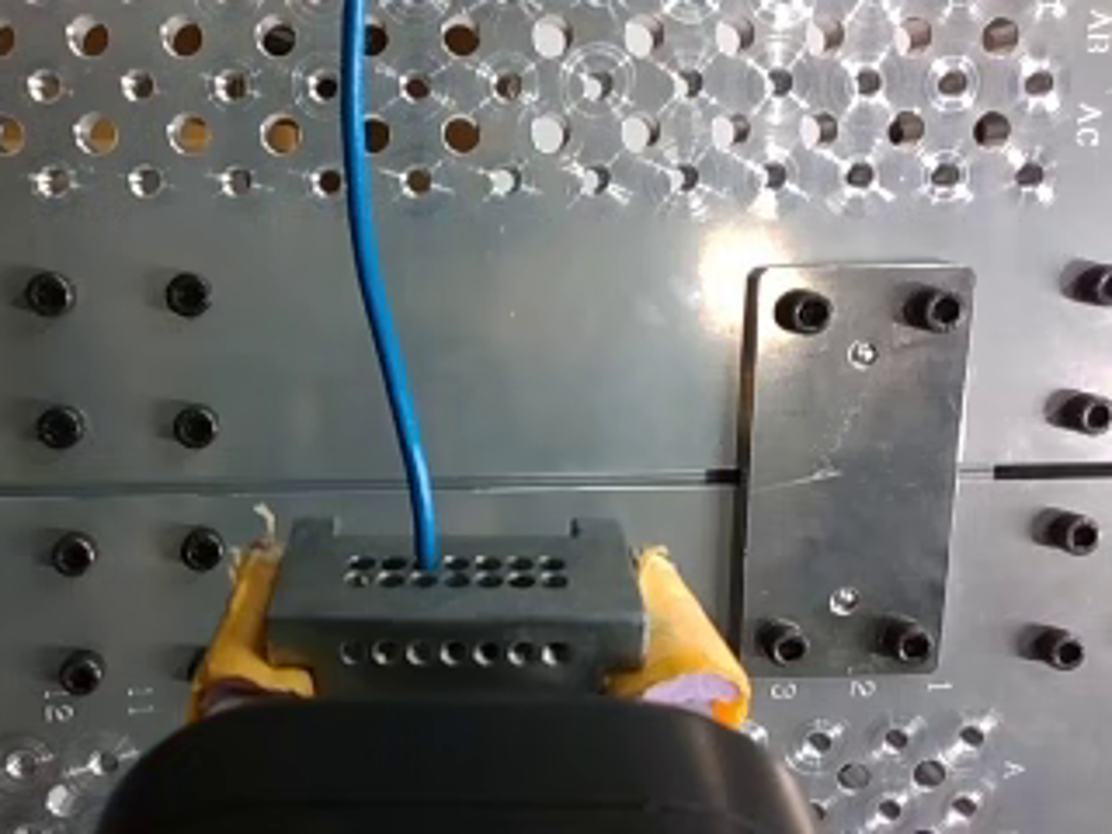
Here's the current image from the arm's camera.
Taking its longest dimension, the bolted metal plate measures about 10.0 cm.
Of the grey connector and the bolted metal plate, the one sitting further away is the bolted metal plate.
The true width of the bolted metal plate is 5.1 cm.
